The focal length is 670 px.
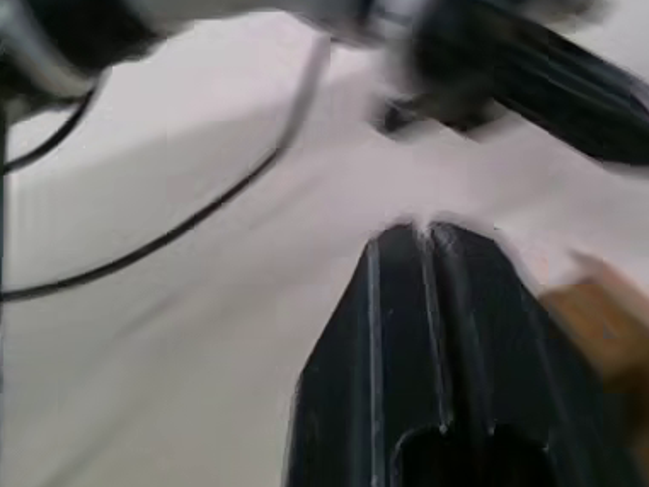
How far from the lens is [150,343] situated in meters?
0.32

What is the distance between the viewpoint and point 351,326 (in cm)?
7.2

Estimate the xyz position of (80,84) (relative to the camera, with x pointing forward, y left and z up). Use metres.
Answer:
(0.271, 0.097, 0.064)

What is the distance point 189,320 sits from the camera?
1.055ft

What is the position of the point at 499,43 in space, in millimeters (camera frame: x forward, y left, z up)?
(225, -61, 70)

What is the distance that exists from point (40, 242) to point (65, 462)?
0.15 m

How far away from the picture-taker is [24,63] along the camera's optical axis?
0.832ft

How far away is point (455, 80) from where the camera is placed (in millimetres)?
240

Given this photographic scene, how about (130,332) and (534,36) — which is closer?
(534,36)

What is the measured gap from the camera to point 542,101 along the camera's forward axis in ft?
0.74

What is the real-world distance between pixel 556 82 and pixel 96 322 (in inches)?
9.51

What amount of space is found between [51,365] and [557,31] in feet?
0.88

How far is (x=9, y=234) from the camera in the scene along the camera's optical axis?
1.335 feet

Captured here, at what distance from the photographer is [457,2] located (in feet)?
0.75

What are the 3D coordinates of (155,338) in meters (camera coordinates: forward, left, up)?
(0.320, 0.078, -0.044)

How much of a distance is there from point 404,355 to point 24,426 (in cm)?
28.3

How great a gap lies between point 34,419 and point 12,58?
0.15 metres

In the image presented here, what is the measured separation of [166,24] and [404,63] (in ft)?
0.32

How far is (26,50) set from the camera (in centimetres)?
25.0
